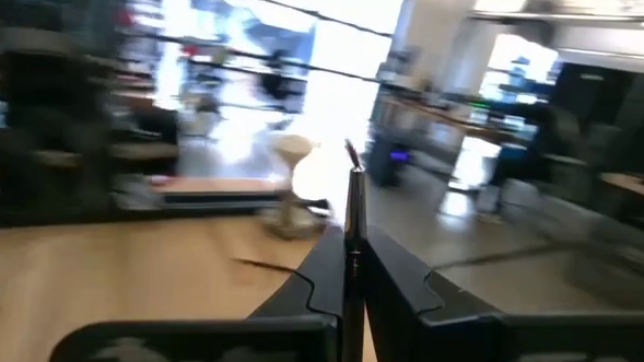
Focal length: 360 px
Out of point <513, 252> and point <205, 232>, closest to the camera is point <205, 232>.
The camera sees point <233, 277> at a depth of 0.51 meters.
Of point <553, 231> and point <218, 112>, the one sitting further away is point <218, 112>.
Point <597, 276> lies at roughly 2.68 meters from the camera.
The camera's distance to point <116, 269> comes out to 0.47 meters.
